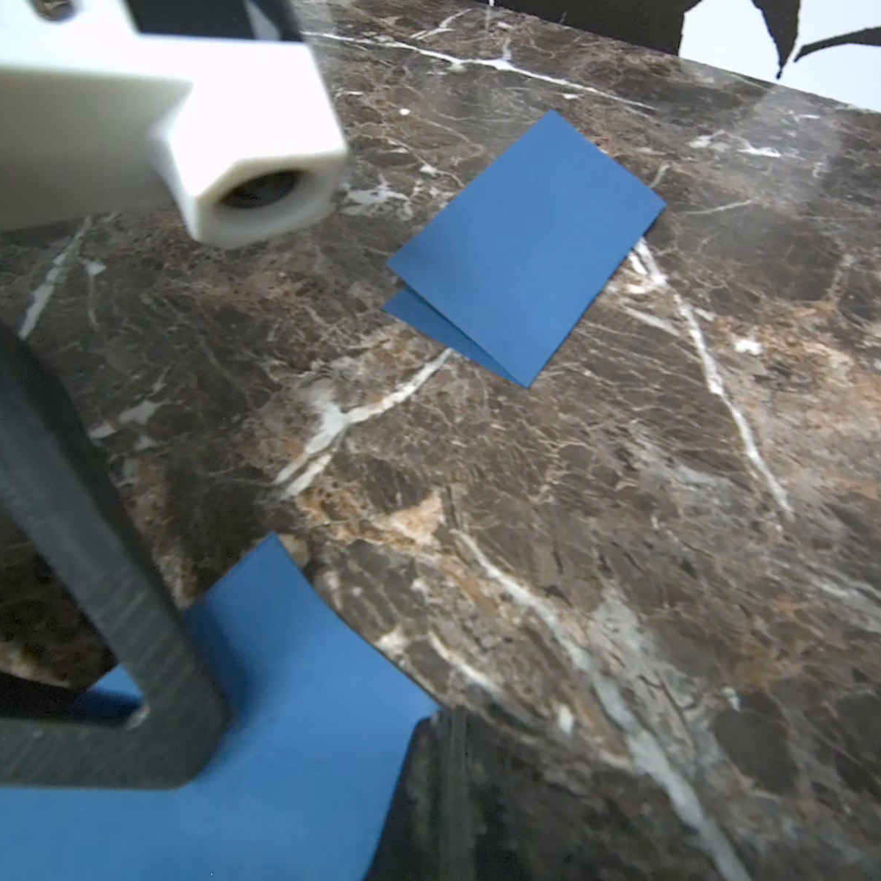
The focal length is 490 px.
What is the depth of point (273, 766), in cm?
10.1
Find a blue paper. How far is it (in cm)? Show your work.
Position in the image: (506, 267)
Opposite edges: (455, 199), (591, 301)
Size in the image = √((591 − 455)² + (301 − 199)²) = 170 px
True size ≈ 5.9 cm
Depth = focal length × true size ÷ size in the image = 490 × 5.9 ÷ 170 = 17.0 cm
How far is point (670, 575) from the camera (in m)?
0.124
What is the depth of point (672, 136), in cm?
25.5
